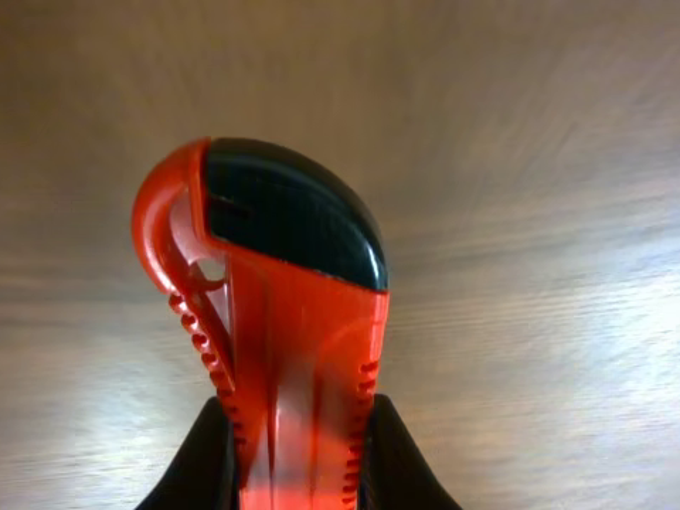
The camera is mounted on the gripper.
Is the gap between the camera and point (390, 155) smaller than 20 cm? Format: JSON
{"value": true}
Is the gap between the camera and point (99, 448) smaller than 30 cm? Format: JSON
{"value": true}
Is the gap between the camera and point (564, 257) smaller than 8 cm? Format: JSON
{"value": false}
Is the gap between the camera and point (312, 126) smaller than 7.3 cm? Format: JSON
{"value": false}
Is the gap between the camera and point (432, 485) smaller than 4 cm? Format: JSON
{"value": false}
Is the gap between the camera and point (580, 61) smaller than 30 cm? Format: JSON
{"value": true}
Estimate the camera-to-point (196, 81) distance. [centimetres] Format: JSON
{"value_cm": 14.1}
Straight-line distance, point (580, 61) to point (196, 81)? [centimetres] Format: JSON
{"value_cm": 11.9}
